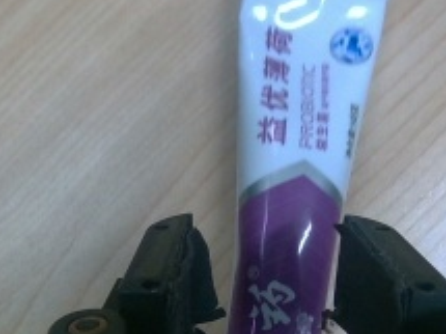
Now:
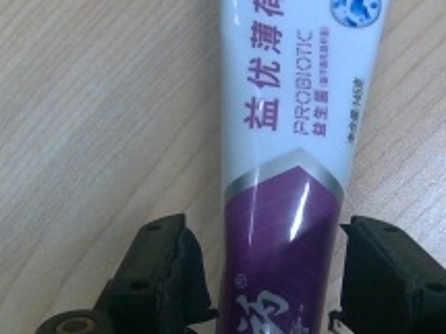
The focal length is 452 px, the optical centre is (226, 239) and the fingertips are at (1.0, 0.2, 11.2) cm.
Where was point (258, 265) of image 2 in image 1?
[269, 258]
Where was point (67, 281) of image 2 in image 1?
[94, 282]
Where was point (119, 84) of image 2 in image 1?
[149, 109]
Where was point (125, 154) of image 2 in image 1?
[151, 169]
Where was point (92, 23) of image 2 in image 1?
[128, 60]
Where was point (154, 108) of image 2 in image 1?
[178, 130]
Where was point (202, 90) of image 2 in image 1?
[220, 115]
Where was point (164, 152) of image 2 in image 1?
[187, 167]
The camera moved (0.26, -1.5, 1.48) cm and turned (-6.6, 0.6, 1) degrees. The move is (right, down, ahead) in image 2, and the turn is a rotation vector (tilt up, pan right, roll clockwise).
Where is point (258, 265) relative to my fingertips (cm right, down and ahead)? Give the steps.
Same point in image 1: (269, 258)
Lens distortion: small
Corrected for the turn = (269, 258) rotated by (6.6, -0.6, -1) degrees = (264, 205)
Disparity in y = 205 - 265 = -60 px
Pixels from centre = 205 - 239 = -34 px
Depth = (focal length * move down - pixels from centre * move ahead) / disparity = (452 * (-1.5) - (-34) * 1.48) / (-60) = (-678 - (-50.32)) / (-60) = -627.68 / (-60) = 10.5 cm
Right of the camera = (x - centre x) * depth / focal length = (258 - 226) * 10.5 / 452 = 0.7 cm
Down from the camera = (y - centre y) * depth / focal length = (265 - 239) * 10.5 / 452 = 0.6 cm
From the fingertips = (right, down, depth) - fingertips = (0.7, 0.6, 10.5) - (1.0, 0.2, 11.2) = (-0.3, 0.4, -0.7) cm
Between the fingers? yes
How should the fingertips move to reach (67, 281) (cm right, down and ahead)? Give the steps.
Same point in image 1: (94, 282)
Lens distortion: small
Corrected for the turn = (94, 282) rotated by (6.6, -0.6, -1) degrees = (90, 232)
Disparity in y = 232 - 281 = -49 px
Pixels from centre = 232 - 239 = -7 px
Depth = (focal length * move down - pixels from centre * move ahead) / disparity = (452 * (-1.5) - (-7) * 1.48) / (-49) = (-678 - (-10.36)) / (-49) = -667.64 / (-49) = 13.6 cm
Right of the camera = (x - centre x) * depth / focal length = (67 - 226) * 13.6 / 452 = -4.8 cm
Down from the camera = (y - centre y) * depth / focal length = (281 - 239) * 13.6 / 452 = 1.3 cm
From the fingertips = (right, down, depth) - fingertips = (-4.8, 1.3, 13.6) - (1.0, 0.2, 11.2) = (-5.8, 1.1, 2.4) cm
Between the fingers? no
